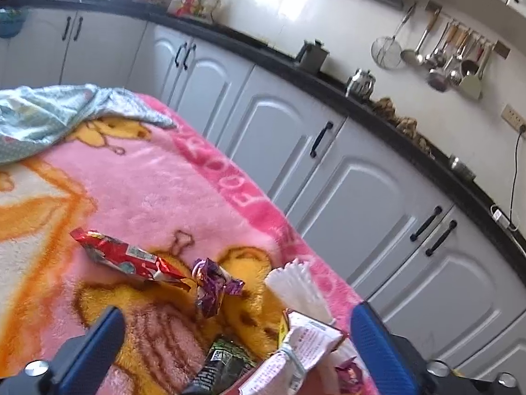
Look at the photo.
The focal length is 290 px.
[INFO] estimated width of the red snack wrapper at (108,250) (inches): 0.9
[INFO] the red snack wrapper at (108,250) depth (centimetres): 22.2
